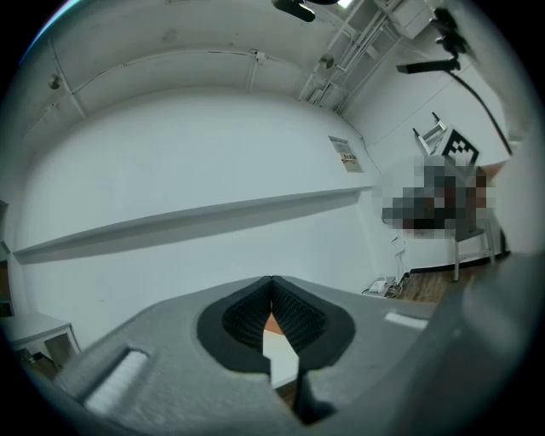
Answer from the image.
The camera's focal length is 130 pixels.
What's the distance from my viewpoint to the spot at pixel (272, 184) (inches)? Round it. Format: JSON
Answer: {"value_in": 35}
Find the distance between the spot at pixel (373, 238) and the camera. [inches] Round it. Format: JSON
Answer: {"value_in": 52}
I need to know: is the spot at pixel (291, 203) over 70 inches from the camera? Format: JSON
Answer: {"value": false}
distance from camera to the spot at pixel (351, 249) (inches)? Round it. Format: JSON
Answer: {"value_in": 46}
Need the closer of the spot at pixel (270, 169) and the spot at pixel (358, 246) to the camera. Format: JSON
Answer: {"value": "spot at pixel (270, 169)"}
